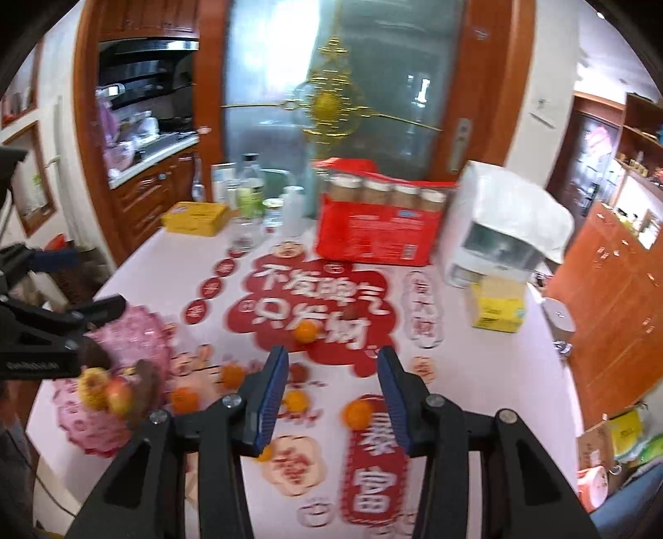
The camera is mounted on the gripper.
The point at (x=500, y=121) or the point at (x=480, y=409), farther from camera?
A: the point at (x=480, y=409)
B: the point at (x=500, y=121)
B
The point at (x=250, y=186) or the point at (x=387, y=190), farther from camera?
A: the point at (x=387, y=190)
B: the point at (x=250, y=186)
B
The point at (x=218, y=387) or the point at (x=220, y=294), farther from camera?
A: the point at (x=220, y=294)
B: the point at (x=218, y=387)
A
Quick one: depth of the point at (x=397, y=309)?
A: 51 centimetres
B: 82 centimetres
A
